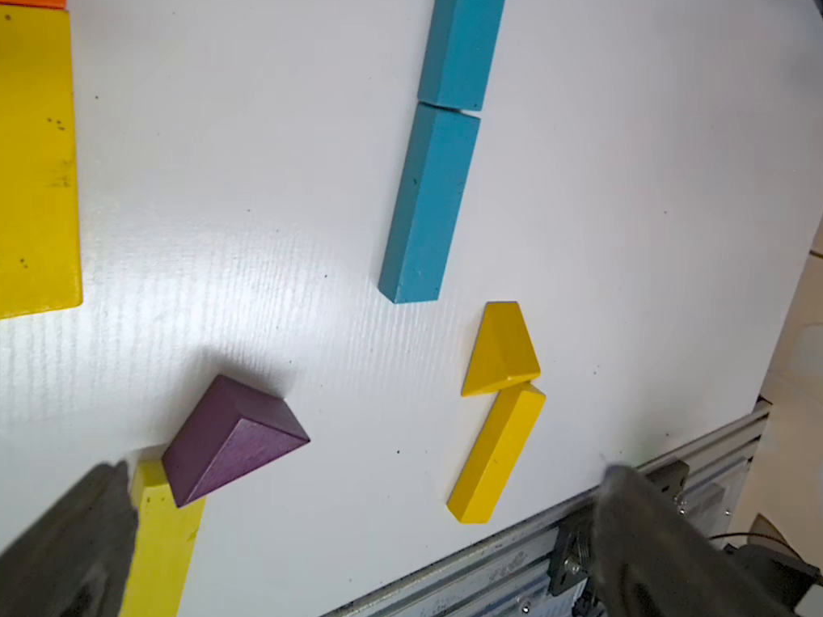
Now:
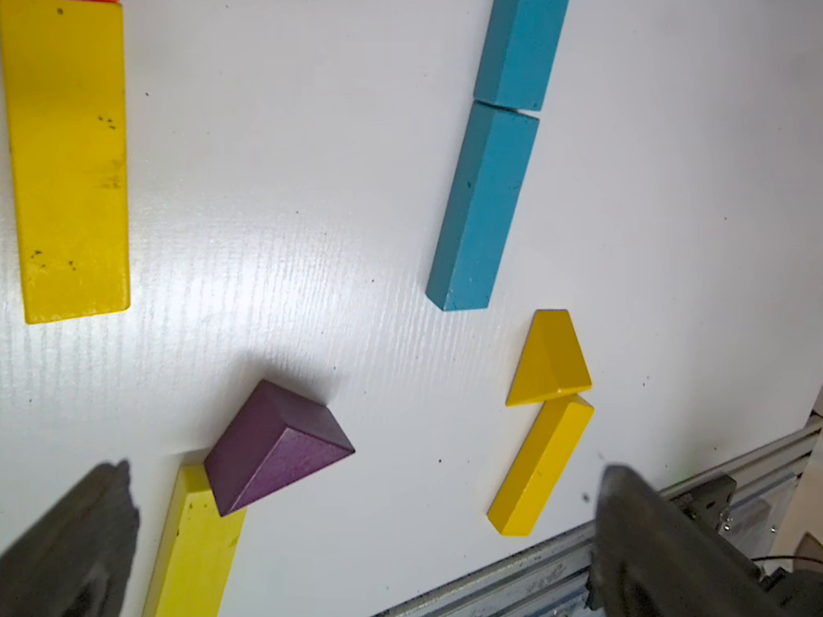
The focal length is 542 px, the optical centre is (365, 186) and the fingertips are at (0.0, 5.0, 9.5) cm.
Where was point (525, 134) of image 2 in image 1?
[467, 133]
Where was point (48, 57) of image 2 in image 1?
out of view
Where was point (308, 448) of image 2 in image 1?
[263, 437]
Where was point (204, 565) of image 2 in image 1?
[164, 559]
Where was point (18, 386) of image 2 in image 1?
out of view
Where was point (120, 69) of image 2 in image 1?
[68, 72]
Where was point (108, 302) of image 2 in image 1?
[61, 300]
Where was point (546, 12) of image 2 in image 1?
[483, 19]
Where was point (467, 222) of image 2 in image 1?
[414, 218]
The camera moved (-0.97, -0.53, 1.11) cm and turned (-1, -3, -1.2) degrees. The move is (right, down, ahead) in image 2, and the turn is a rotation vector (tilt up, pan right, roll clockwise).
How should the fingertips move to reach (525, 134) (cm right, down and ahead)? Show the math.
Match in image 1: (467, 133)
Lens distortion: small
Without the rotation = (467, 133) rotated by (1, 3, 1.2) degrees = (498, 125)
Disparity in x = 498 − 525 = -27 px
Pixels from centre = 498 − 365 = 133 px
Depth = (focal length × move right − pixels from centre × move ahead) ÷ disparity = (542 × (-0.97) − 133 × 1.11) ÷ (-27) = (-525.74 − 147.63) ÷ (-27) = -673.37 ÷ (-27) = 24.9 cm
Right of the camera = (x − centre x) × depth ÷ focal length = (525 − 365) × 24.9 ÷ 542 = 7.4 cm
Down from the camera = (y − centre y) × depth ÷ focal length = (134 − 186) × 24.9 ÷ 542 = -2.4 cm
From the fingertips = (right, down, depth) − fingertips = (7.4, -2.4, 24.9) − (0.0, 5.0, 9.5) = (7.4, -7.4, 15.4) cm
If I closed now, would that point be between the fingertips? no
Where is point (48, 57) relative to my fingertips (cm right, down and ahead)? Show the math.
Match in image 1: out of view, so can't triangulate
Estimated depth ≈ 14.7 cm
Right of the camera ≈ -8.6 cm
Down from the camera ≈ -3.3 cm
From the fingertips = (right, down, depth) − fingertips = (-8.6, -3.3, 14.7) − (0.0, 5.0, 9.5) = (-8.6, -8.3, 5.2) cm
If I closed now, would that point be between the fingertips? no
